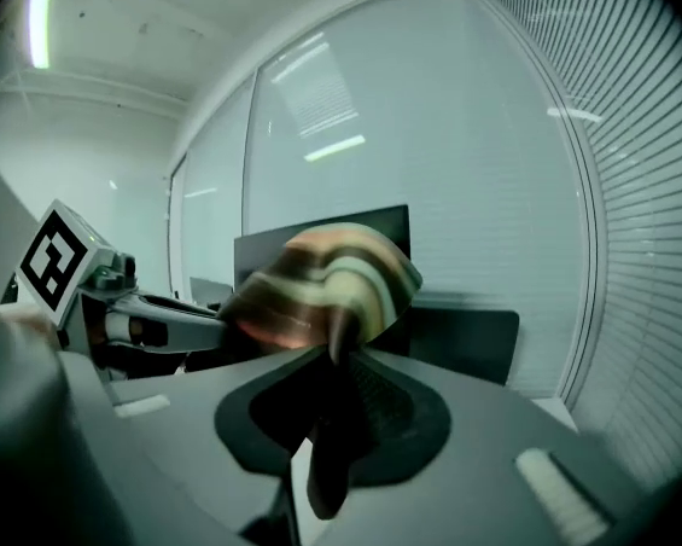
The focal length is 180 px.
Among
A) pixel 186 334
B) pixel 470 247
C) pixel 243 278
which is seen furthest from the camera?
pixel 243 278

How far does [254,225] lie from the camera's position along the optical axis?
0.820m

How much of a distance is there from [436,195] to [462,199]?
2.70 inches

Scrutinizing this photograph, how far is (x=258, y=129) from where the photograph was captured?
767 mm

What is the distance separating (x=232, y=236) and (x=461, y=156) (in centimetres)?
109.9

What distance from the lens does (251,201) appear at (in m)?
0.822

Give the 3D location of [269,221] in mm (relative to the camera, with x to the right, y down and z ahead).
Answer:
(-313, -223, 752)

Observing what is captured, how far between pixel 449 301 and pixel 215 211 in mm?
1382

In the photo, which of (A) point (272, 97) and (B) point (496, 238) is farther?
(A) point (272, 97)

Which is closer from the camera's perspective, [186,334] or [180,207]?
[186,334]

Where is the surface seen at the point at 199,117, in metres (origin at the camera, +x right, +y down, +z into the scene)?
(-1.557, -1.660, 1.293)

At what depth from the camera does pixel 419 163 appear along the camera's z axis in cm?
42.2

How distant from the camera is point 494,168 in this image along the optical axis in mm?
327

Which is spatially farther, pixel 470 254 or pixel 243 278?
pixel 243 278

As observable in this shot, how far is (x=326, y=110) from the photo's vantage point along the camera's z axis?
21.53 inches

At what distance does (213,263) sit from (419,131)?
1.368m

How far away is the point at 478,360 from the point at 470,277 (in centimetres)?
20.4

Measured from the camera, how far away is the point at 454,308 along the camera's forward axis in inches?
15.06

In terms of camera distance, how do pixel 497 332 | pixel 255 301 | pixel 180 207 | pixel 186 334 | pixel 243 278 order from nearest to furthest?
pixel 186 334
pixel 255 301
pixel 497 332
pixel 243 278
pixel 180 207

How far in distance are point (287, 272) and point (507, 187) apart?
0.517 m

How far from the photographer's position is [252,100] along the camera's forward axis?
2.597ft

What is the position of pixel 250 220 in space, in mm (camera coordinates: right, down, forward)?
(-453, -258, 836)

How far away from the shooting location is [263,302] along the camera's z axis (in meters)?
0.157
